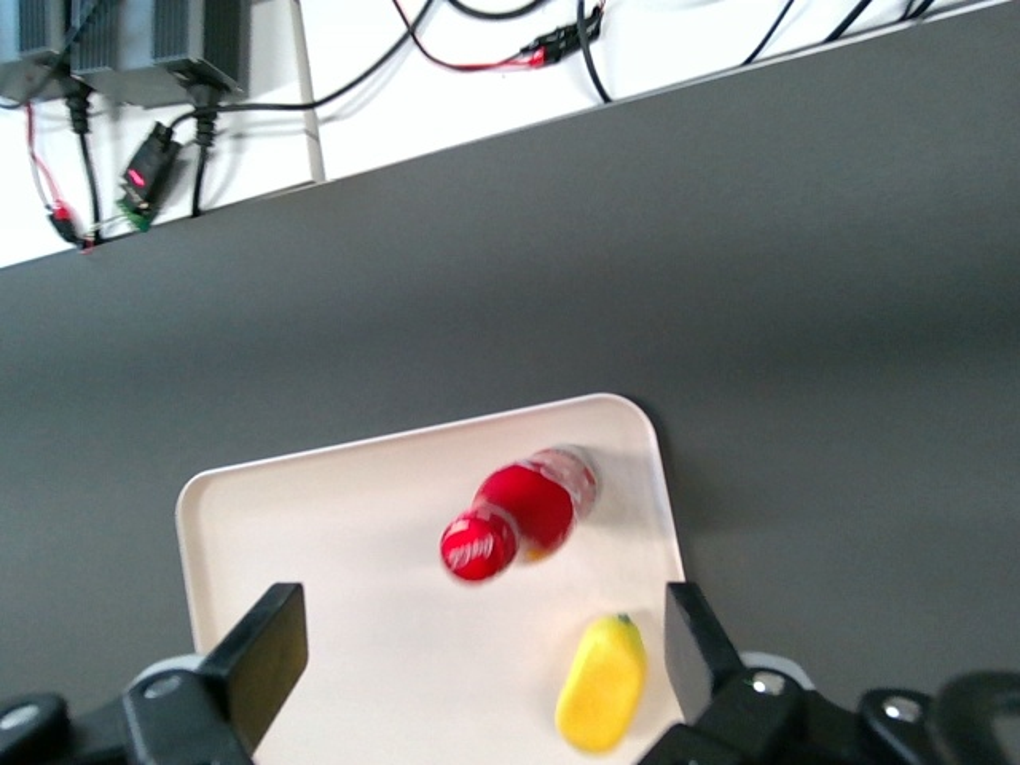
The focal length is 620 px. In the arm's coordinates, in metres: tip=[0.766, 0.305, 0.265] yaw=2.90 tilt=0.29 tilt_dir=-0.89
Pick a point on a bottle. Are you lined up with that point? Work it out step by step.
Bottle: pixel (518, 517)
Where the gripper would land: (598, 479)
Error right in the picture: about -0.026 m
Error up in the picture: about -0.005 m
Picture right, in the arm's axes = (cos(yaw), sin(yaw)) = (cos(2.90), sin(2.90)) = (-0.971, 0.239)
Picture up, in the arm's axes = (-sin(yaw), cos(yaw)) = (-0.239, -0.971)
Move = error right * picture right + error up * picture up = -0.026 * (-0.971, 0.239) + (-0.005) * (-0.239, -0.971) = (0.026, -0.001) m
New position = tip + move = (0.766, 0.305) + (0.026, -0.001) = (0.792, 0.304) m
Length of the move = sqrt(0.026^2 + (-0.001)^2) = 0.026 m
Lined up (within 0.02 m)? 0.026 >= 0.02, so no
